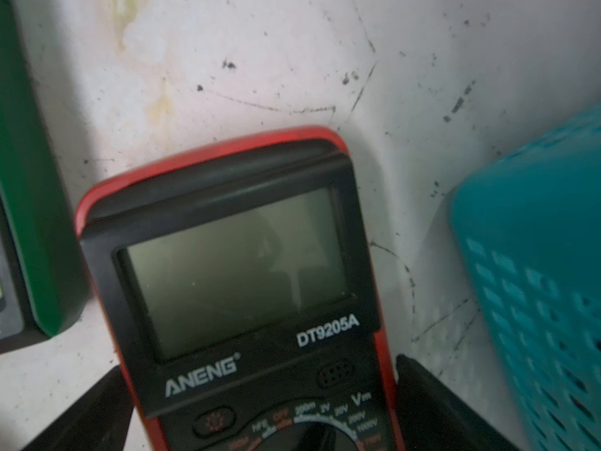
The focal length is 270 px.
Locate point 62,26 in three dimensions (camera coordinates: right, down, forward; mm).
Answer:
(-86, -67, 86)

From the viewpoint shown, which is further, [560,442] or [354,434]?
[560,442]

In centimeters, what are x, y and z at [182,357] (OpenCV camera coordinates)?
(-3.4, 3.5, 7.5)

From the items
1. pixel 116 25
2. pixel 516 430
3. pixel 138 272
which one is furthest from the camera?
pixel 516 430

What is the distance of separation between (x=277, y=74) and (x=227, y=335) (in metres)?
0.090

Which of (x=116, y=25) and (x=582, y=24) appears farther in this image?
(x=582, y=24)

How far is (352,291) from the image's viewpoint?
0.087 meters

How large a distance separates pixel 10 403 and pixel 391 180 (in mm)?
182

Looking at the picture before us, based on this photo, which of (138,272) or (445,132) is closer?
(138,272)

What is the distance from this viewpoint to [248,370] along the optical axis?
0.080m

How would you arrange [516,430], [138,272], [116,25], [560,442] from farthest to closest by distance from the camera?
[516,430], [560,442], [116,25], [138,272]

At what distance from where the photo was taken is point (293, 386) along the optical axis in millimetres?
86

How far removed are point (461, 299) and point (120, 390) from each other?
14.6 centimetres

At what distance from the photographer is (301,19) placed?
0.106m

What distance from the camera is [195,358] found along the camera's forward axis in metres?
0.076

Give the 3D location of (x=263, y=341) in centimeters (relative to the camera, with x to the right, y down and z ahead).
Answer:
(-1.1, 3.2, 8.0)

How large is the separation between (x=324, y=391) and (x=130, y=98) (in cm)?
11.7

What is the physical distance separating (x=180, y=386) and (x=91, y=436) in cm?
2.6

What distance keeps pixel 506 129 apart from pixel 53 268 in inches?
7.38

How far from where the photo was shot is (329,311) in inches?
3.35

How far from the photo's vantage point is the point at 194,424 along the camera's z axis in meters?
0.080

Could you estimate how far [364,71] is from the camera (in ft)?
0.377

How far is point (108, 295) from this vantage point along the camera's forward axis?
0.068 metres
